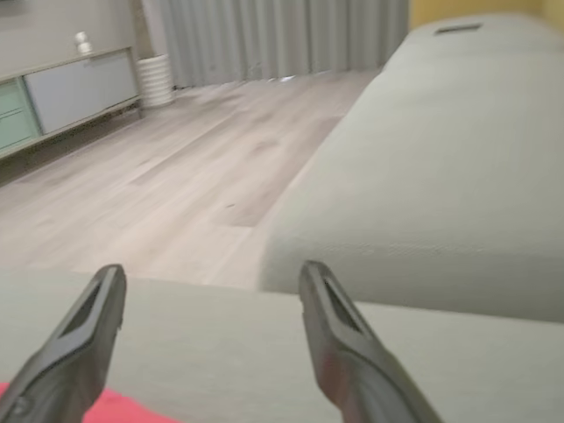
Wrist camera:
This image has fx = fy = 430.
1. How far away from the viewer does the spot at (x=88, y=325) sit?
The camera is 8.0 centimetres from the spot at (x=88, y=325).
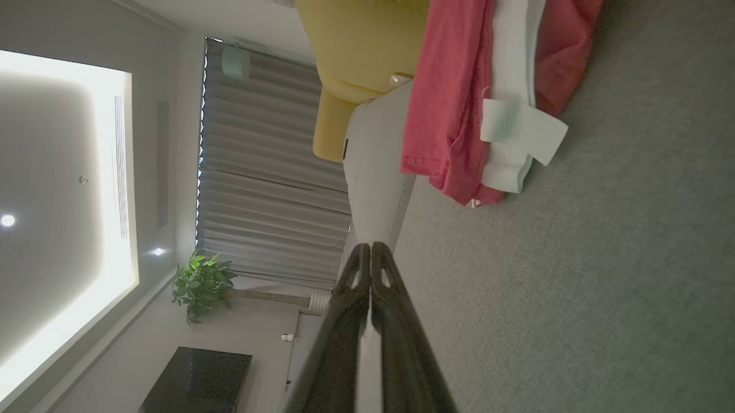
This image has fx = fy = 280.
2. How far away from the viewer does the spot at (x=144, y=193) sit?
The camera is 314.6 centimetres from the spot at (x=144, y=193).
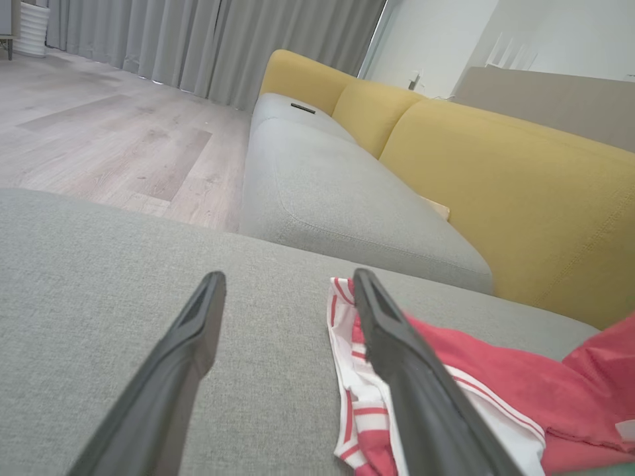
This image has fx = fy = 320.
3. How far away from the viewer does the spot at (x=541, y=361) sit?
The camera is 33.6 centimetres from the spot at (x=541, y=361).
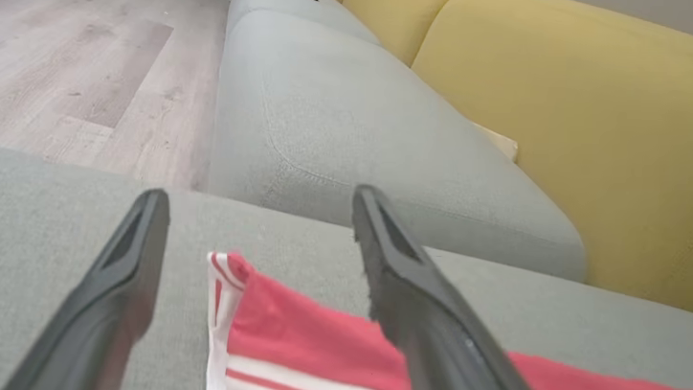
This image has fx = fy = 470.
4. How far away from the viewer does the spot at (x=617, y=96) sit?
The camera is 89.8 centimetres from the spot at (x=617, y=96).
